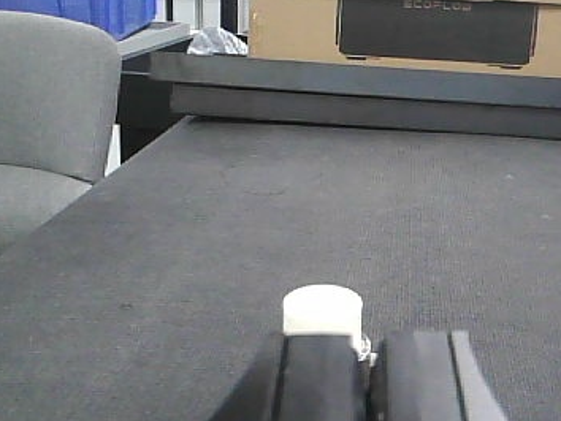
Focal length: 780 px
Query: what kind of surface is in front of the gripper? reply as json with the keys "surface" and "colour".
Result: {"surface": "flat textured surface", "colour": "dark grey"}
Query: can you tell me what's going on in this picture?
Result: a gripper's dark fingers are at a small white round-topped object on a dark textured surface, with a chair off to the left and a box at the back.
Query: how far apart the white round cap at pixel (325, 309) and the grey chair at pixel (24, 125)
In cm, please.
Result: approx. 96.3 centimeters
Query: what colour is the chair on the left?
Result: the chair on the left is grey.
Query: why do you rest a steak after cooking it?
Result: so it keeps its juices when cut
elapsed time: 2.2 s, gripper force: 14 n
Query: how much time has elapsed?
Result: 2.2 s
